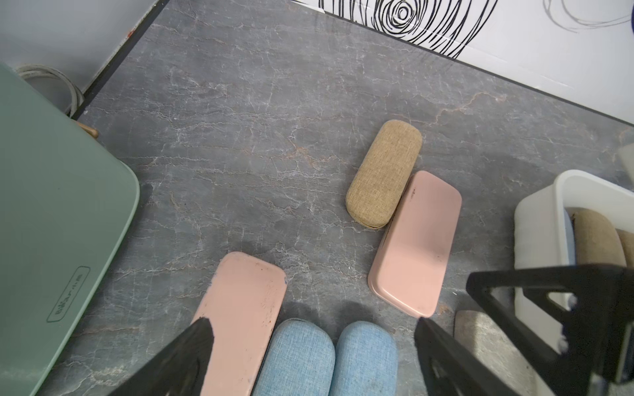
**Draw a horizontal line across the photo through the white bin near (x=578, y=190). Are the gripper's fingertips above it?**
no

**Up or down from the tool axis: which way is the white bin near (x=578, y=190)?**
down

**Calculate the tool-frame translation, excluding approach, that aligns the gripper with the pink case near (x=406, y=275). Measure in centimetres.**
right 10 cm, down 9 cm

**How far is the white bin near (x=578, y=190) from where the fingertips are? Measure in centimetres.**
40 cm

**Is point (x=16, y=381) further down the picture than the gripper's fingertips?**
yes

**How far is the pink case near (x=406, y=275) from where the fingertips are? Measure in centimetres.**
17 cm

